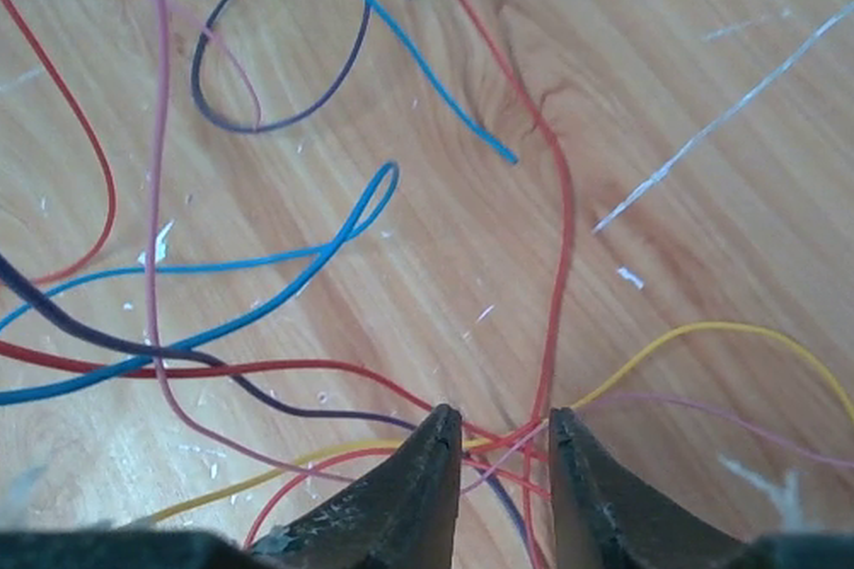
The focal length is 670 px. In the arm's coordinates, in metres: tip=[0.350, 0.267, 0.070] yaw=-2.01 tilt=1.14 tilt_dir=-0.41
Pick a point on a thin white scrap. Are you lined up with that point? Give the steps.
Thin white scrap: at (711, 126)
Where the gripper would land if lowered vertically: (499, 445)
Error right in the image ~ 0.071 m
Error up in the image ~ 0.104 m
Image right, in the arm's axes = (cos(yaw), sin(yaw)) = (cos(-2.01), sin(-2.01)) = (-0.425, -0.905)
Image up, in the arm's axes = (-sin(yaw), cos(yaw)) = (0.905, -0.425)
Move = error right * image right + error up * image up = 0.071 * (-0.425, -0.905) + 0.104 * (0.905, -0.425) = (0.064, -0.108) m
New position = tip + move = (0.350, 0.267) + (0.064, -0.108) = (0.414, 0.159) m
Length of the move = sqrt(0.064**2 + (-0.108)**2) = 0.126 m
Lined up (within 0.02 m)? 0.126 >= 0.02, so no
